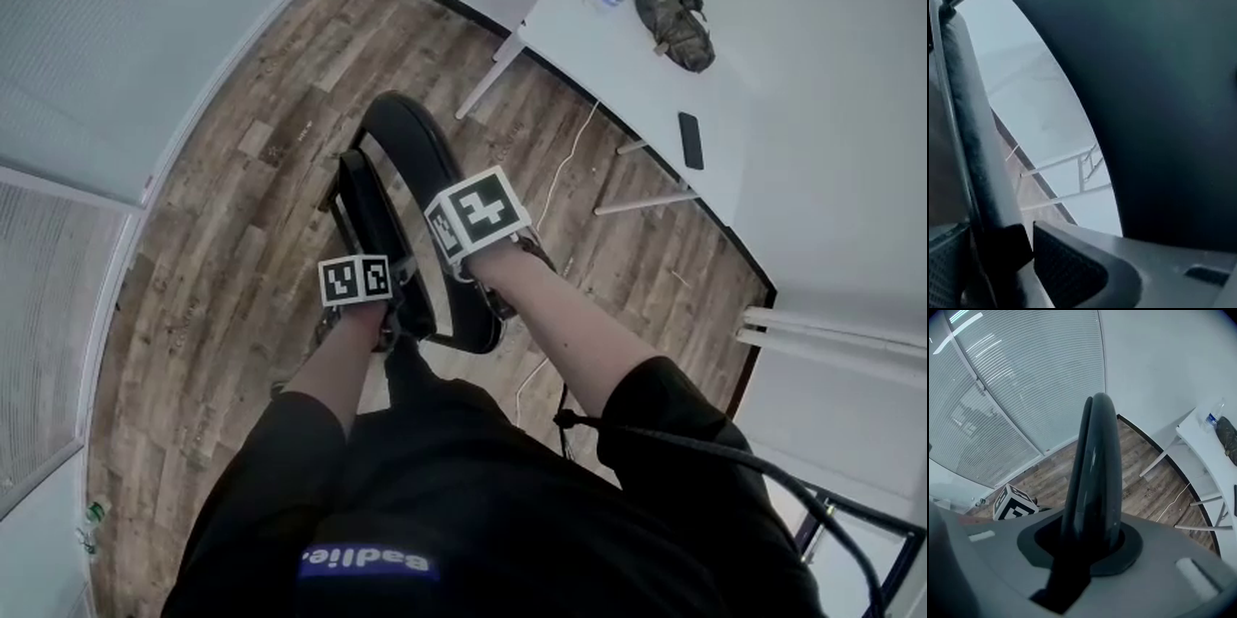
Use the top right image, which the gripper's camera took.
- Who's closer to the camera, the spot at pixel (1015, 136) or the spot at pixel (999, 94)?
- The spot at pixel (999, 94).
- Looking at this photo, what's the depth of the spot at pixel (1000, 80)? Round it.
- ~4 feet.
- ok so the spot at pixel (1043, 127) and the spot at pixel (987, 49), which one is further away from the camera in this shot
- The spot at pixel (1043, 127).
- What's the distance to the spot at pixel (1091, 155) from the camera position? Round it.
- ~4 feet.
- Can you tell how far the spot at pixel (1059, 103) is from the camera? Round it.
- ~4 feet.
